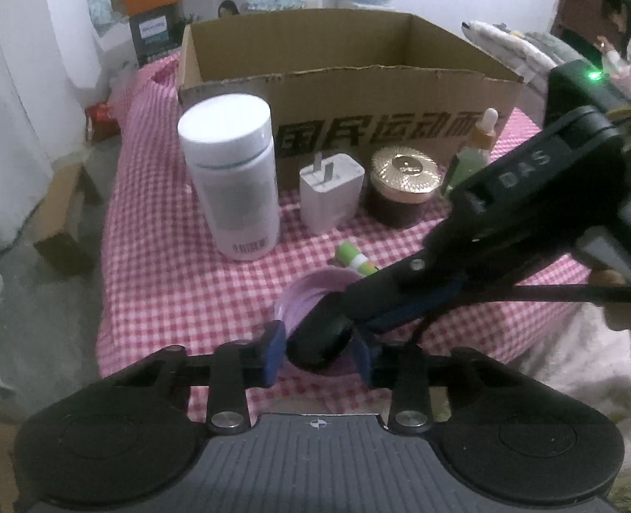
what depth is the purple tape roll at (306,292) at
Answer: about 19.1 cm
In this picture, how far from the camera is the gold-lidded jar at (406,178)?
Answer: about 21.9 cm
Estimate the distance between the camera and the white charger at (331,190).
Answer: about 20.7 cm
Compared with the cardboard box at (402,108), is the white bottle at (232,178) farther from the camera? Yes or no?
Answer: no
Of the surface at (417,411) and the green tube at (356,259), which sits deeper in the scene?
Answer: the green tube at (356,259)
